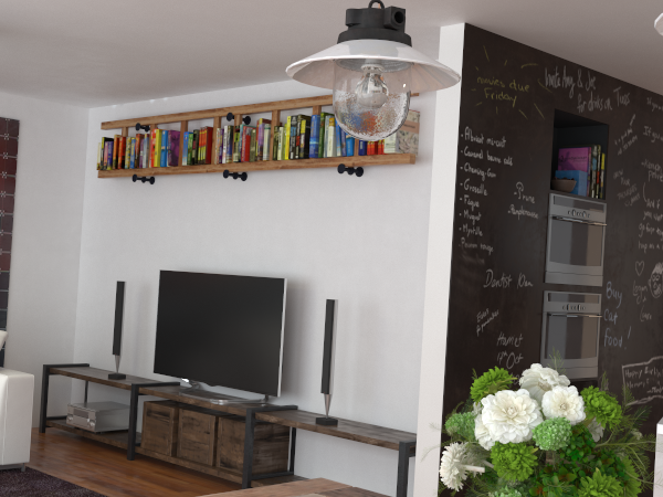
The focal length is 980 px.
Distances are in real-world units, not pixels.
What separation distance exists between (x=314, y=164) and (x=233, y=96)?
3.53 feet

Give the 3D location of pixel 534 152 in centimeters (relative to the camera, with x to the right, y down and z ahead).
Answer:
(102, -48, 500)

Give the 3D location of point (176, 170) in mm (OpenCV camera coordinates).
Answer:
(-1056, -529, 6618)

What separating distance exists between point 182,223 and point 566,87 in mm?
2836

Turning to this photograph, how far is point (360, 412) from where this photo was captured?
5.56 meters

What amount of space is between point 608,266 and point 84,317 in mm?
4027

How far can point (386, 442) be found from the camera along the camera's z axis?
4.97 metres

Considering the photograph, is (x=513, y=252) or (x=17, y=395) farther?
(x=17, y=395)

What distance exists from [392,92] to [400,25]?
0.46ft

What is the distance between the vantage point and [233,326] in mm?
6059

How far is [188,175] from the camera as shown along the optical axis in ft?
22.2

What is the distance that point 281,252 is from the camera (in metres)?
6.09

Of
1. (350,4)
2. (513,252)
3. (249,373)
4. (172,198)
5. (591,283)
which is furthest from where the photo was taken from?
(172,198)

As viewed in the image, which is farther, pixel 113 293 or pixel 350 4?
pixel 113 293

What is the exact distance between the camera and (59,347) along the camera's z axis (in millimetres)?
7540

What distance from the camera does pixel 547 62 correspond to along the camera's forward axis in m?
5.07

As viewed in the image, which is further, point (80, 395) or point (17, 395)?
point (80, 395)

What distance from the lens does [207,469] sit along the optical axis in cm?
592

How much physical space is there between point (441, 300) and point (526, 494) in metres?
2.85

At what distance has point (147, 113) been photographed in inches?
281

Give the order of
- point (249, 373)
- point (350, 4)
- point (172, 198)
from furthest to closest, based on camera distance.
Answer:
point (172, 198) > point (249, 373) > point (350, 4)

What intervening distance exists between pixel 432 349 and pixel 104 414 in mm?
3110

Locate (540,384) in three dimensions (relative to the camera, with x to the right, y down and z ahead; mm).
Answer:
(374, 244, 1774)
